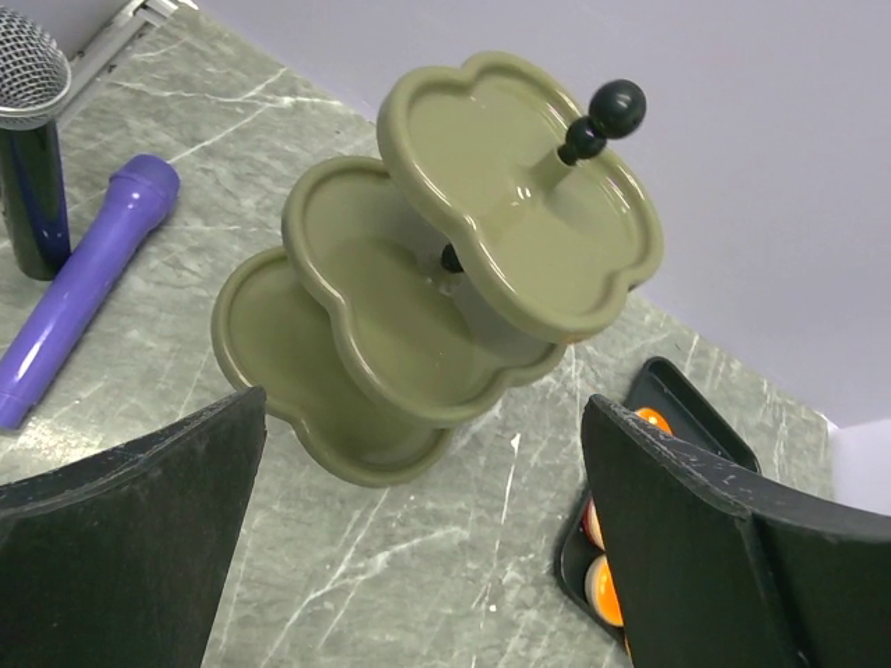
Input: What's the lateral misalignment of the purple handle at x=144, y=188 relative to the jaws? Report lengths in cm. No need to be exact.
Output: Left: 24 centimetres
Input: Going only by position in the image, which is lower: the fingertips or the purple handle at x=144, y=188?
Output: The fingertips
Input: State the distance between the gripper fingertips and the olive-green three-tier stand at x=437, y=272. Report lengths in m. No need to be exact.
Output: Around 0.27 metres
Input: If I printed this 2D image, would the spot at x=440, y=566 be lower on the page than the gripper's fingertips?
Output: Yes
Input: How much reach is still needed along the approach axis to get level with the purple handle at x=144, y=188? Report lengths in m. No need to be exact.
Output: Around 0.28 metres
